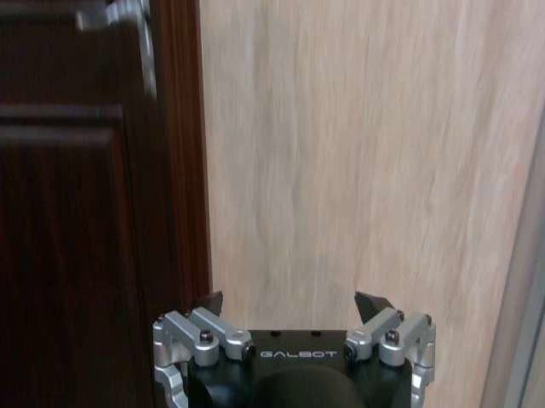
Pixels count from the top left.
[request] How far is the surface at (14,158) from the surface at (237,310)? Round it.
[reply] ~0.44 metres.
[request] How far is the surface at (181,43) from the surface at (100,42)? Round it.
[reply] ~0.16 metres.
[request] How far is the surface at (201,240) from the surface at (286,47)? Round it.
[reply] ~0.27 metres.
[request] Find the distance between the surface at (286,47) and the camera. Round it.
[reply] ~0.41 metres.
